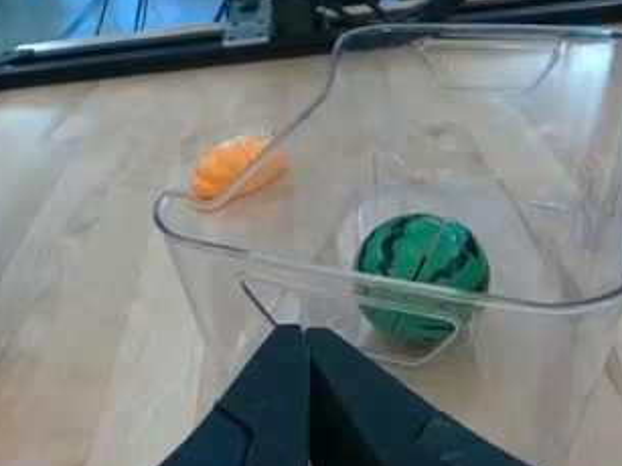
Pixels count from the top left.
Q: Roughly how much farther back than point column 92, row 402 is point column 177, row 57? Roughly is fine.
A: Approximately 41 cm.
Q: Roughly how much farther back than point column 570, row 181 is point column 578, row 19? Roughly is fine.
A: Approximately 26 cm.
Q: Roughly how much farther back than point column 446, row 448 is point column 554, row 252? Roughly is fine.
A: Approximately 32 cm.
